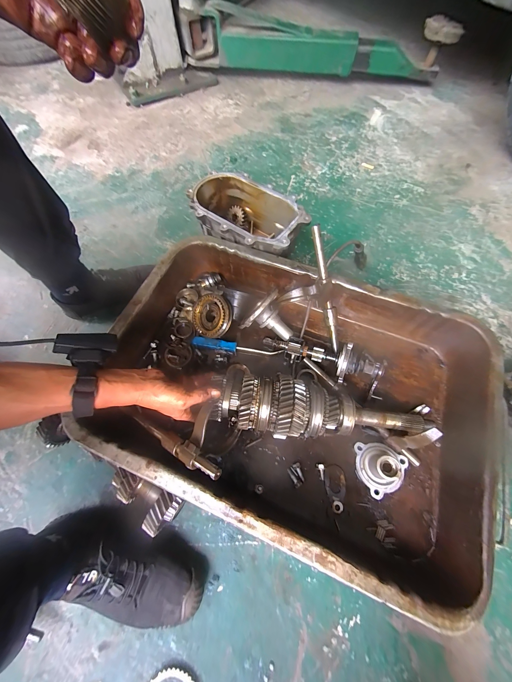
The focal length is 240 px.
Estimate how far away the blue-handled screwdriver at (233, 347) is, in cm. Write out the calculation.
Edges: (192, 338), (277, 354)
True size across the view ~ 18.5 cm
Apparent size = sqrt((277 - 192)**2 + (354 - 338)**2) = 86 px
Distance from the camera = focal length * true size / apparent size = 240 * 18.5 / 86 = 51.6 cm
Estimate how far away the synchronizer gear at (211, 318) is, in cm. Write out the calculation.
Edges: (211, 293), (211, 338)
True size across the view ~ 9.7 cm
Apparent size = 338 - 293 = 45 px
Distance from the camera = focal length * true size / apparent size = 240 * 9.7 / 45 = 51.7 cm
